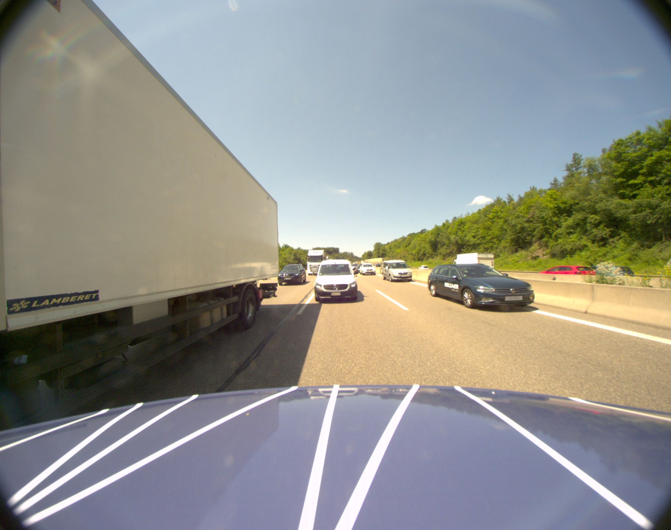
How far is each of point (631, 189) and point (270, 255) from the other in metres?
45.5

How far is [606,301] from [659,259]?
32.9 m

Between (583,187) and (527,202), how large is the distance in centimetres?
1388

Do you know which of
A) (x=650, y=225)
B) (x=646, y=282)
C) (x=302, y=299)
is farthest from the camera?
(x=650, y=225)

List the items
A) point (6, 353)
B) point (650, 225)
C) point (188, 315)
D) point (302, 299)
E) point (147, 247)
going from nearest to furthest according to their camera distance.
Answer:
1. point (6, 353)
2. point (147, 247)
3. point (188, 315)
4. point (302, 299)
5. point (650, 225)

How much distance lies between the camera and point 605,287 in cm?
679

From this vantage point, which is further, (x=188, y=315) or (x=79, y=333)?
(x=188, y=315)

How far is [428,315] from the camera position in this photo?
7402 millimetres

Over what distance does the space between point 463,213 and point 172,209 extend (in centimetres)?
8417

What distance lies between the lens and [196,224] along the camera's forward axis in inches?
143

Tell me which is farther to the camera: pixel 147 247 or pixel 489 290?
pixel 489 290

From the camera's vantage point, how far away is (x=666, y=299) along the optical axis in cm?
491

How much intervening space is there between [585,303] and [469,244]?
231 ft

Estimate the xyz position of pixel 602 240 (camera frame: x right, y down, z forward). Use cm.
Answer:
(3687, -378, 3267)

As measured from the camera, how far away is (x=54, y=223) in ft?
5.90

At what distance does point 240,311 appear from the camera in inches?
210

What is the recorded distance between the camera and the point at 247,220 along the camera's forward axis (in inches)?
231

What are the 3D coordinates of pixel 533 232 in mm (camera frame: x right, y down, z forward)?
(37306, -6776, 44737)

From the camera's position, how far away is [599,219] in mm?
31414

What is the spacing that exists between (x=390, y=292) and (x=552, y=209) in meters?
43.7

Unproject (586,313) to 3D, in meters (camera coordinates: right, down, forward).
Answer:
(6.72, 1.23, 6.33)

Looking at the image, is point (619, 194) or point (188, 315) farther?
point (619, 194)

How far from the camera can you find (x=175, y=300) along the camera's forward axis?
3.12 metres
